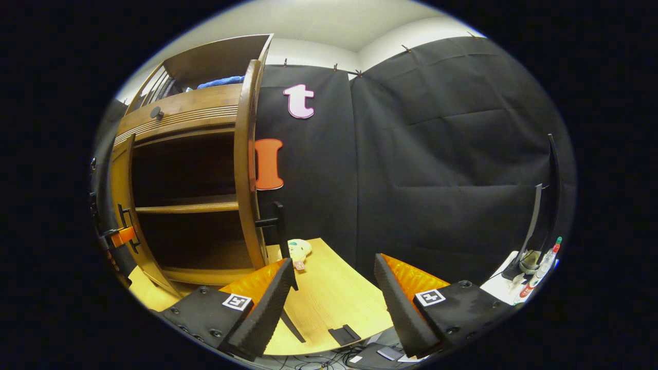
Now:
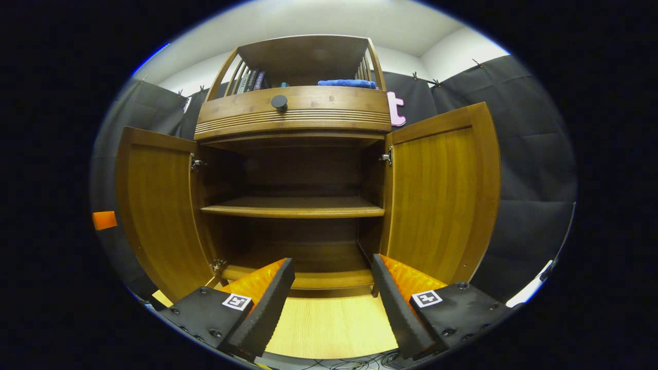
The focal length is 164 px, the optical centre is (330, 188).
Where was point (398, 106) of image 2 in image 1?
[306, 98]
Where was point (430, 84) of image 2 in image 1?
[350, 75]
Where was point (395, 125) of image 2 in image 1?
[300, 117]
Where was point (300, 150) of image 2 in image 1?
[198, 151]
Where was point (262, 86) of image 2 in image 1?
[169, 94]
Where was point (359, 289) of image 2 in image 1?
hidden
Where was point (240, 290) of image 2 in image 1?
on the gripper
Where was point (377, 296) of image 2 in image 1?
hidden
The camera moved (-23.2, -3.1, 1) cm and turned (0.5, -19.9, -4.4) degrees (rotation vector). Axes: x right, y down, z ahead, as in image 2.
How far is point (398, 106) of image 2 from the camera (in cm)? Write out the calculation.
Same point in image 1: (306, 98)
Lens distortion: too large to triangulate
Depth by eye ~ 85.3 cm
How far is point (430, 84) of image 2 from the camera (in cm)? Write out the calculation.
Same point in image 1: (350, 75)
Lens distortion: too large to triangulate
Depth by eye ~ 86.9 cm
